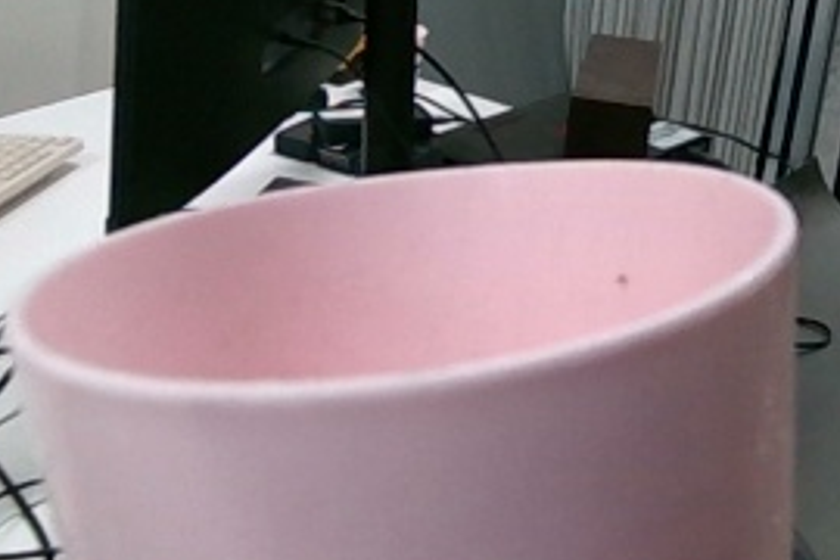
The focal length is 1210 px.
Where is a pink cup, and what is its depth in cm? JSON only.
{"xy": [430, 480], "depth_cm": 8.2}
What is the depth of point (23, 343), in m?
0.093
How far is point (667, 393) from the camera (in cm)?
8.8
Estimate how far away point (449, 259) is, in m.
0.147
